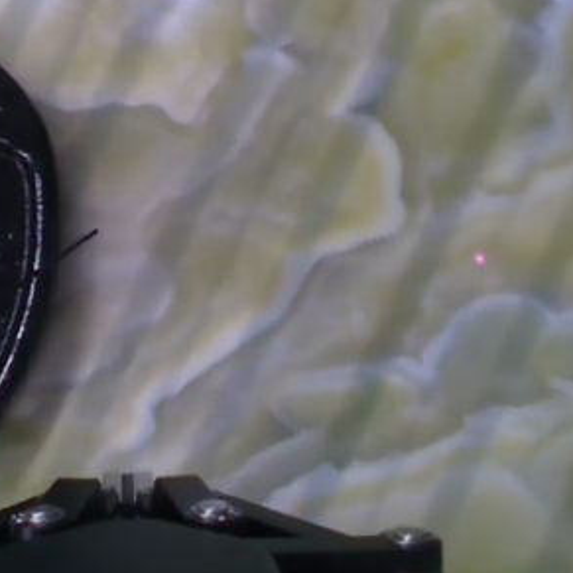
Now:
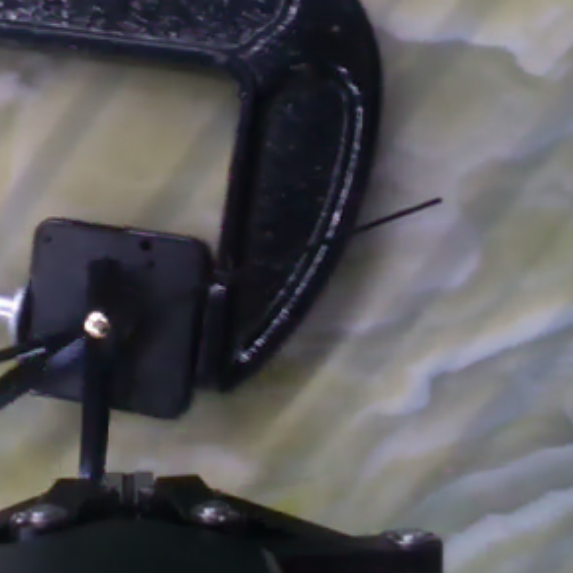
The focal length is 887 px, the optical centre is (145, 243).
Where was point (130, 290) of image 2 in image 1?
out of view
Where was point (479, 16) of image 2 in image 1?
[128, 80]
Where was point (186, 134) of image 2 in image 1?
out of view
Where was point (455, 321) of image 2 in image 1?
[165, 351]
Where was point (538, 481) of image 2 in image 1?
[265, 481]
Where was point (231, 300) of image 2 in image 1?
out of view
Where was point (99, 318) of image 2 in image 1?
out of view
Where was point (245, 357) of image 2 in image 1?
out of view
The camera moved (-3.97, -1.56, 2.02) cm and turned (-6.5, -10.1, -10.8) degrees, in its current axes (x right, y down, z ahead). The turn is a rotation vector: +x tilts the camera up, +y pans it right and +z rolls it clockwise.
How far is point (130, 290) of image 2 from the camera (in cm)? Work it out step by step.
In image 1: out of view, so can't triangulate
Depth ≈ 25.7 cm
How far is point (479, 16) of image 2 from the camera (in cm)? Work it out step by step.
In image 1: (128, 80)
Lens distortion: small
Corrected for the turn = (128, 80) rotated by (6.5, 10.1, 10.8) degrees = (329, -15)
Shift in x = 329 - 479 = -150 px
Pixels from centre = 329 - 145 = 184 px
Depth = (focal length * move right - pixels from centre * move ahead) / shift = (887 * (-3.97) - 184 * 2.02) / (-150) = (-3521.39 - 371.68) / (-150) = -3893.07 / (-150) = 26.0 cm
